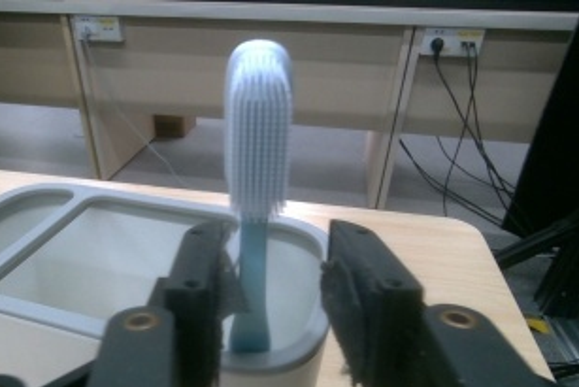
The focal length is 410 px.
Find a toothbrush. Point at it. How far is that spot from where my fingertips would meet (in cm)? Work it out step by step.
Where the fingertips would meet: pixel (271, 258), depth ≈ 11.2 cm
Toothbrush: pixel (257, 74), depth ≈ 8.3 cm
Ahead = object depth - fingertip depth = 8.3 - 11.2 = -2.9 cm
Right of the fingertips ≈ -0.5 cm
Down from the fingertips ≈ -3.9 cm
Total distance = √(ahead² + right² + down²) = √((-2.9)² + (-0.5)² + (-3.9)²) = 4.9 cm
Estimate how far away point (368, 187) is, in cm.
168.1
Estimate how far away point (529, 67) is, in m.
1.188
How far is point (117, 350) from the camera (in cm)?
6.1
